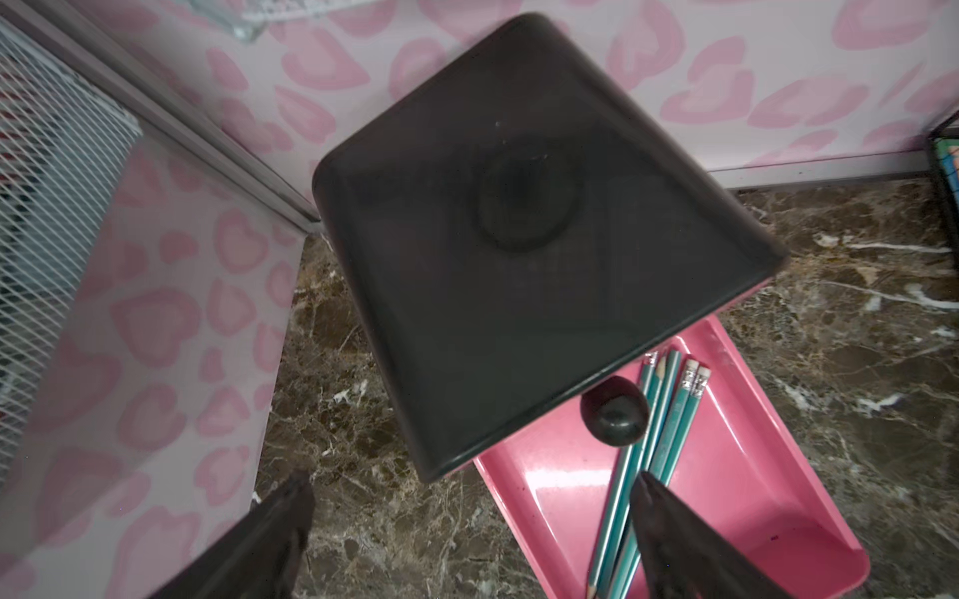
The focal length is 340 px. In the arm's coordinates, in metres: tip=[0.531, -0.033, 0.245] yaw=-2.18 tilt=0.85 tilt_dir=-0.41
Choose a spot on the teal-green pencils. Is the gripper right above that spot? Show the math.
Teal-green pencils: pixel (669, 431)
Going straight down, the gripper lands at: (519, 454)
Gap right in the image ~ 0.102 m
Gap up in the image ~ 0.014 m
Image right, in the arm's axes = (cos(yaw), sin(yaw)) = (cos(-2.18), sin(-2.18)) = (-0.572, -0.820)
Image up, in the arm's axes = (-sin(yaw), cos(yaw)) = (0.820, -0.572)
Move = gap right * image right + gap up * image up = 0.102 * (-0.572, -0.820) + 0.014 * (0.820, -0.572) = (-0.047, -0.092) m
New position = tip + move = (0.531, -0.033) + (-0.047, -0.092) = (0.484, -0.125) m
Length of the move = sqrt((-0.047)**2 + (-0.092)**2) = 0.103 m
Lined up (within 0.02 m)? 0.103 >= 0.02, so no
